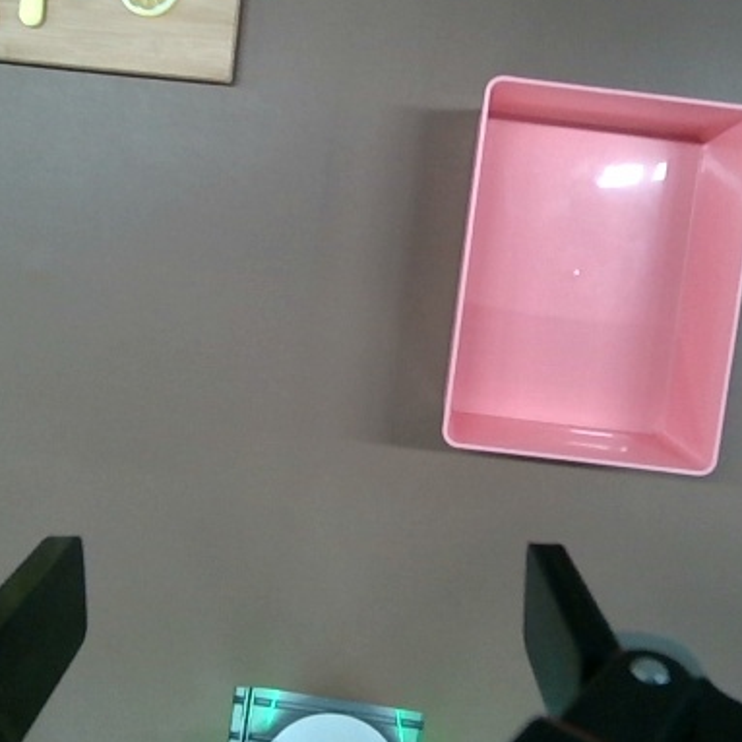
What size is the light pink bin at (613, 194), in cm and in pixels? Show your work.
Real span: about 32.6 cm
Edges: (580, 459), (627, 92)
Apparent span = sqrt((627 - 580)^2 + (459 - 92)^2) = 370 px
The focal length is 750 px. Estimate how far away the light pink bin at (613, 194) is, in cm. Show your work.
Distance from the camera = focal length * real span / apparent span = 750 * 32.6 / 370 = 66.1 cm
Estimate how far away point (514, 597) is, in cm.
75.5
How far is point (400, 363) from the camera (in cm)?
74.6
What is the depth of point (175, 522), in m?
0.76
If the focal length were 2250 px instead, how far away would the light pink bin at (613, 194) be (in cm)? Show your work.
Distance from the camera = focal length * real span / apparent span = 2250 * 32.6 / 370 = 198.2 cm
